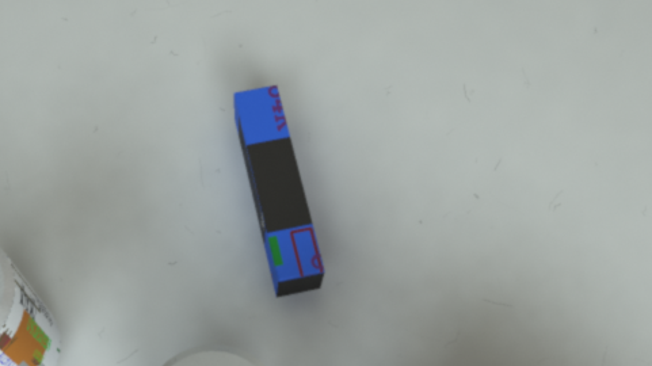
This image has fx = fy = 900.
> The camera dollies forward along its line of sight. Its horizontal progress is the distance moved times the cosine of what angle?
about 66°
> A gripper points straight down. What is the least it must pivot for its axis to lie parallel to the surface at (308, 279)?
about 1°
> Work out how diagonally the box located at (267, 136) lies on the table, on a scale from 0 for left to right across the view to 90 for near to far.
about 76°
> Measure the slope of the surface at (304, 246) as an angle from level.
about 0°
